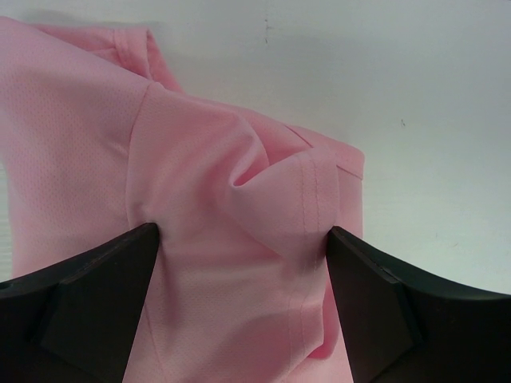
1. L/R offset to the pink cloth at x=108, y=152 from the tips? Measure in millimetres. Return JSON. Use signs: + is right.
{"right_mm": -57}
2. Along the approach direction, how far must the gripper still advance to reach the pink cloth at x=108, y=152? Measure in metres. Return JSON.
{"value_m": 0.018}
